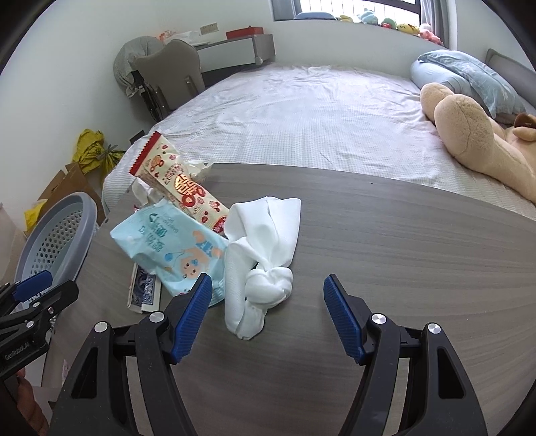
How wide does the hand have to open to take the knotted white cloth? 4.2 centimeters
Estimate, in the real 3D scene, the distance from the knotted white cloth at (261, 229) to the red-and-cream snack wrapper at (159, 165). 10.2 centimeters
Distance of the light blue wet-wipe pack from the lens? 13.5 centimeters
